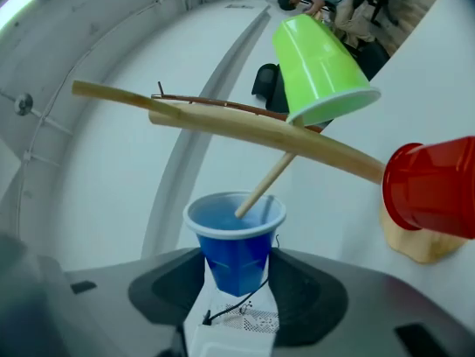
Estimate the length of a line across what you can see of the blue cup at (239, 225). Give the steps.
True size ~ 6.7 cm
Edges: (223, 193), (263, 272)
Size in pixels = sqrt((263 - 223)**2 + (272 - 193)**2) = 89 px
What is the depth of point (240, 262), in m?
0.073
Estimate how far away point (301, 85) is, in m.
0.063
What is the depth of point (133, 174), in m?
0.755
